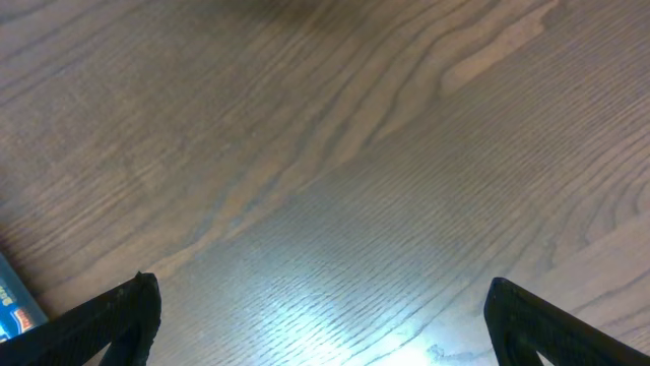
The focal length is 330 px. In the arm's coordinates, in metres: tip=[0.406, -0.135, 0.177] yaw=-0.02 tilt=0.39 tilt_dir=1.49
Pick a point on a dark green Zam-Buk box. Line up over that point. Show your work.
Dark green Zam-Buk box: pixel (21, 314)
Spot straight below the gripper: (317, 213)
Gap right in the image ≈ -0.239 m
Gap up in the image ≈ -0.082 m
Image right, in the arm's axes = (cos(yaw), sin(yaw)) = (cos(-0.02), sin(-0.02)) = (1.000, -0.020)
Image up, in the arm's axes = (-sin(yaw), cos(yaw)) = (0.020, 1.000)
Move = gap right × image right + gap up × image up = -0.239 × (1.000, -0.020) + (-0.082) × (0.020, 1.000) = (-0.241, -0.077) m
New position = tip + move = (0.406, -0.135) + (-0.241, -0.077) = (0.165, -0.212) m
Distance to move = √((-0.241)² + (-0.077)²) = 0.253 m
Already lined up (within 0.02 m)? 0.253 ≥ 0.02, so no
